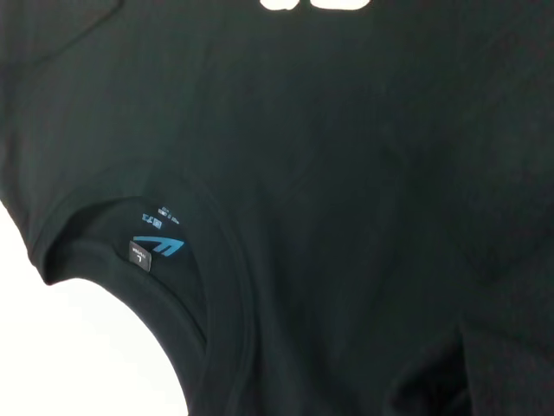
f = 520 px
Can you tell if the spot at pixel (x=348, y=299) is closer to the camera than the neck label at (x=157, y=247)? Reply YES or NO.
YES
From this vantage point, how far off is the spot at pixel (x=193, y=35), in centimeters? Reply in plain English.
Measured from the camera, the spot at pixel (x=193, y=35) is 30.3 cm away.
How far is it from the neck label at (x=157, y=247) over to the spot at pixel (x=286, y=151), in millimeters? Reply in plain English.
Measured point to point, the neck label at (x=157, y=247) and the spot at pixel (x=286, y=151) are 99 mm apart.
